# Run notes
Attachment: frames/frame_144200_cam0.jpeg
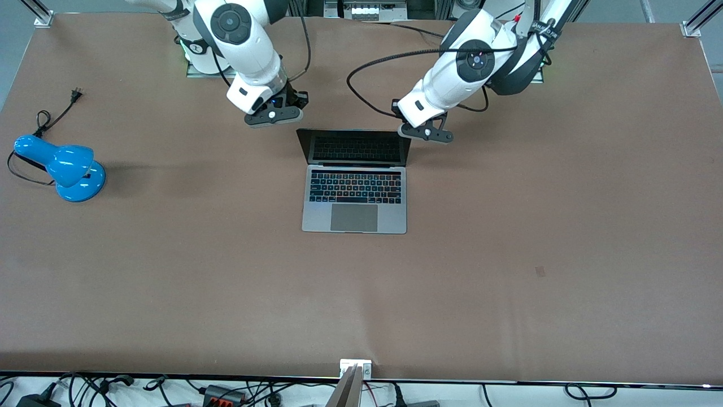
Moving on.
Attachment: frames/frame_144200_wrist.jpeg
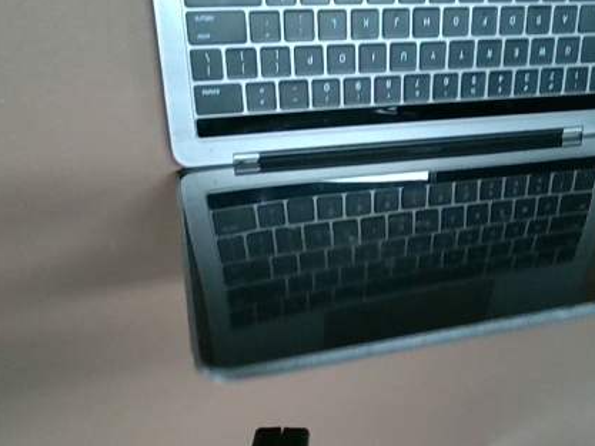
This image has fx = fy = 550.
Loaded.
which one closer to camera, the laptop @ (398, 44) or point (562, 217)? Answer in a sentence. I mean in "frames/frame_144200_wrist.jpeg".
Measured from the camera, the closer of the laptop @ (398, 44) and point (562, 217) is point (562, 217).

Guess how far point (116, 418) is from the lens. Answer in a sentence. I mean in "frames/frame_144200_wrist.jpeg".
The camera's distance to point (116, 418) comes out to 36.0 cm.

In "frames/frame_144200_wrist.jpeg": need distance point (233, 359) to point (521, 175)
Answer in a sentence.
As the crow flies, point (233, 359) to point (521, 175) is 21.0 cm.

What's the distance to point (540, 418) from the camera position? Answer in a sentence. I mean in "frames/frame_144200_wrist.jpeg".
Point (540, 418) is at a depth of 45.1 cm.

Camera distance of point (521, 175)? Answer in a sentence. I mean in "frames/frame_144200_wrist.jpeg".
Seen from the camera, point (521, 175) lies at a depth of 28.6 cm.

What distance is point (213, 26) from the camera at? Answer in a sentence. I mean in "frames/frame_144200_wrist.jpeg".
The z-distance from the camera to point (213, 26) is 29.9 cm.

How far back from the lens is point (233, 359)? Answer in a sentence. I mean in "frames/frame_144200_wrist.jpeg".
The distance from the camera to point (233, 359) is 13.4 cm.

